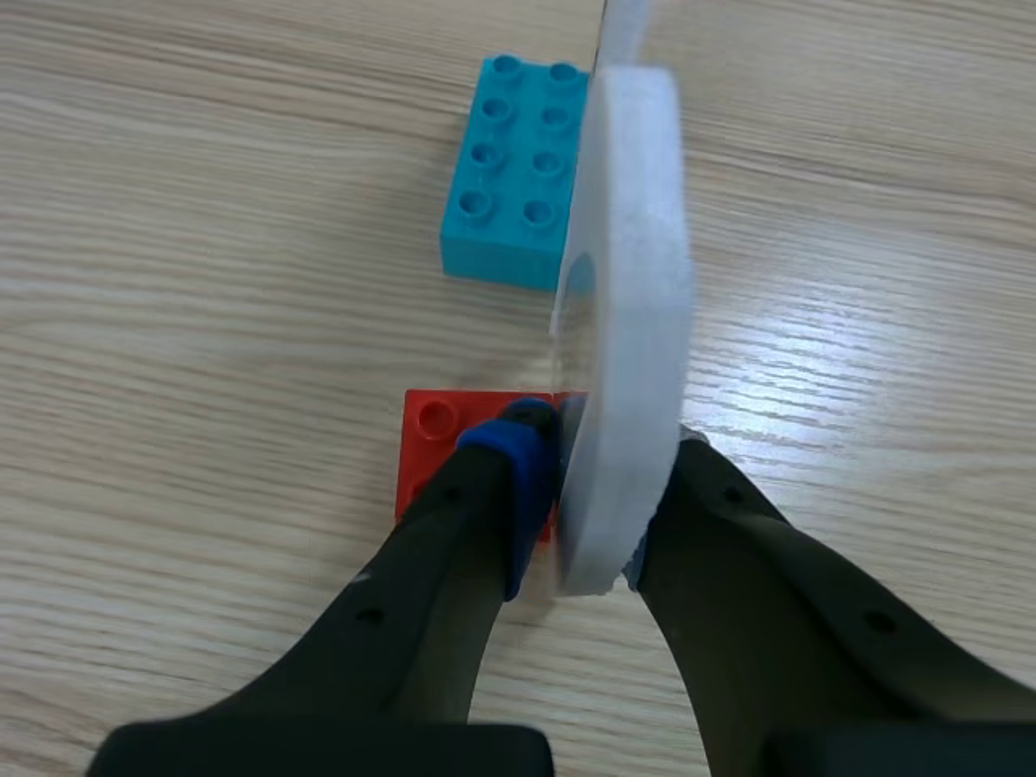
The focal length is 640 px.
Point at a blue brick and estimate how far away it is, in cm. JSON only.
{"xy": [505, 219], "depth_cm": 16.0}
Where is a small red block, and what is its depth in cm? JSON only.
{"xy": [437, 416], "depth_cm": 14.5}
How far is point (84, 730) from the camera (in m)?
0.136
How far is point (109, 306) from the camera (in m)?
0.168
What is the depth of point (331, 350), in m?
0.168
